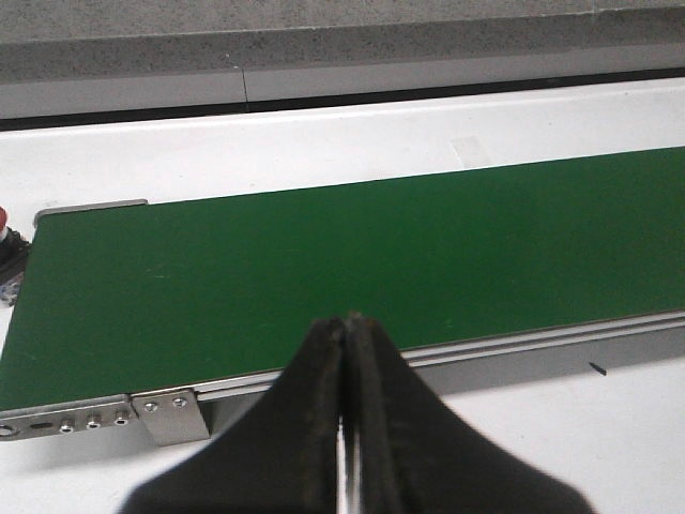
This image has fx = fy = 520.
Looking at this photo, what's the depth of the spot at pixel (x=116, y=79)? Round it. 53 centimeters
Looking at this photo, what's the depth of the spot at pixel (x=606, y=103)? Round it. 61 centimeters
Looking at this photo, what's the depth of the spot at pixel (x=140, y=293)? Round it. 34 centimeters
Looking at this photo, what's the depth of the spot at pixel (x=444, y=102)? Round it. 60 centimeters
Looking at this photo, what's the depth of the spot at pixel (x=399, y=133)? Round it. 57 centimeters
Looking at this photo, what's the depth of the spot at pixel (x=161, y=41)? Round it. 50 centimeters
